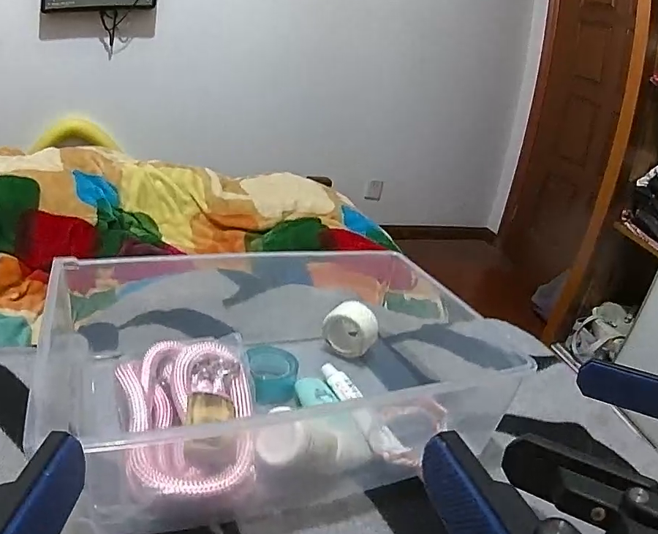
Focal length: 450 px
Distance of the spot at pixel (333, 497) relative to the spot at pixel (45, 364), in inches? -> It comes to 6.1 inches.
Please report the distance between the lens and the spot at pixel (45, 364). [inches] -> About 6.1 inches from the camera.
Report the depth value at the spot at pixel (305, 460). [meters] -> Roughly 0.184 meters from the viewpoint.
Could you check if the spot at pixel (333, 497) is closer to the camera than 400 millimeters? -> yes
